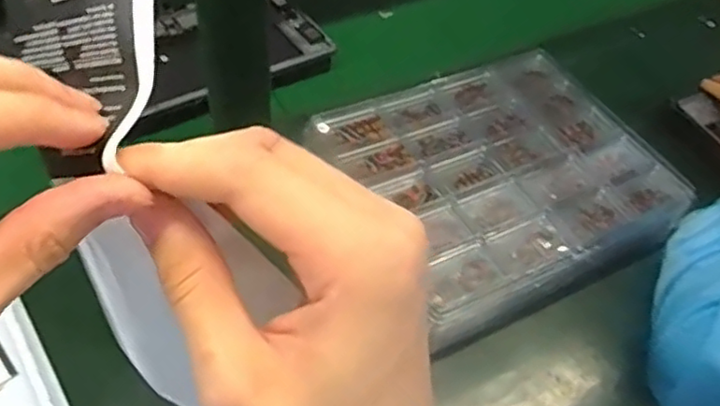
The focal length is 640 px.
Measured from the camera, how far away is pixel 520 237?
0.50m

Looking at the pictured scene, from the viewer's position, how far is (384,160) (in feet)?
1.73

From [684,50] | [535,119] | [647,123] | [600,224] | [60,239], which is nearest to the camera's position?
[60,239]

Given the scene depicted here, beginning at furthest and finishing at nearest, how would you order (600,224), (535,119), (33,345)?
(535,119)
(600,224)
(33,345)

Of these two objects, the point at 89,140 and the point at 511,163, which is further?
the point at 511,163

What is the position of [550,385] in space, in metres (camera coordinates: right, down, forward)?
(0.160, 0.153, 0.536)

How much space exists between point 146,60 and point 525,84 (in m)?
0.50

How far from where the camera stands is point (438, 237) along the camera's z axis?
477mm

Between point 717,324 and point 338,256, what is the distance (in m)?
0.37

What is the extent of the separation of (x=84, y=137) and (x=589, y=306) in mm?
487

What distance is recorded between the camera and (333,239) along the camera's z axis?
166 millimetres

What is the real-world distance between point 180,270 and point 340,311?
47 millimetres

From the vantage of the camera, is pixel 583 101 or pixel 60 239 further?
pixel 583 101

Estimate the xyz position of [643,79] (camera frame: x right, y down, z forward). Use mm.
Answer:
(322, -141, 725)

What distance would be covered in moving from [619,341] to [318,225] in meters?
0.45

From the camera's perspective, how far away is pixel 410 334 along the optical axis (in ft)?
0.58

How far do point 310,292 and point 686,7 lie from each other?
84.4 cm

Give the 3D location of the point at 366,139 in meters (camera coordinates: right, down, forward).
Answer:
(0.005, -0.053, 0.539)

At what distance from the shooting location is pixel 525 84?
61.8 cm

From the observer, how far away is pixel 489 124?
57.5 centimetres

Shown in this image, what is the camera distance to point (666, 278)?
1.633 ft

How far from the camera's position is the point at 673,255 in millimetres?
507

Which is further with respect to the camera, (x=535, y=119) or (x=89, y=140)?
(x=535, y=119)
